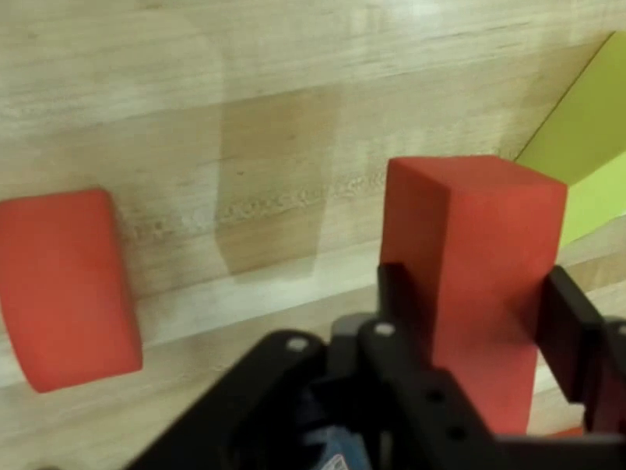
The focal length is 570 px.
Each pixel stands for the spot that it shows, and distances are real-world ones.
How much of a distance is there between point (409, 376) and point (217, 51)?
154mm

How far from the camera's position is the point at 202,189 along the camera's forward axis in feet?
0.775

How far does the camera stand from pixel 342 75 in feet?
0.753

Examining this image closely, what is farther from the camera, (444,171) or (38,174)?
(38,174)

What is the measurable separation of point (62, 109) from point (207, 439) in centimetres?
15.4

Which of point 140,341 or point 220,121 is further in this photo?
point 140,341

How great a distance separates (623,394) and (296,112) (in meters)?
0.168

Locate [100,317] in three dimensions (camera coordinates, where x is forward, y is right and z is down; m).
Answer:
(0.211, -0.075, 0.029)

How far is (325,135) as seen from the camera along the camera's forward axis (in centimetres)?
24.0

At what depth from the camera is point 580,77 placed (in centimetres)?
26.0

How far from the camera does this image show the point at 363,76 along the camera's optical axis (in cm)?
23.2

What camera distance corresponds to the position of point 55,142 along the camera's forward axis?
0.212 metres

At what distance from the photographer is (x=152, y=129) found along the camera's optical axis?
0.219m

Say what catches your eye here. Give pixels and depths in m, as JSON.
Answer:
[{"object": "red half-round block", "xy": [68, 290], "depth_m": 0.205}, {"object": "wooden table", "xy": [183, 21], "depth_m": 0.204}, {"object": "red rectangular block", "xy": [482, 251], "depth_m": 0.141}]

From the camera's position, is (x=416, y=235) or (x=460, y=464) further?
(x=416, y=235)

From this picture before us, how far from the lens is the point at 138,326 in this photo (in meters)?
0.254

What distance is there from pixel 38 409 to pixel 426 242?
205mm

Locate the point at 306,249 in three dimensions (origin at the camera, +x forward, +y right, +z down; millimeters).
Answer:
(266, -3, 7)
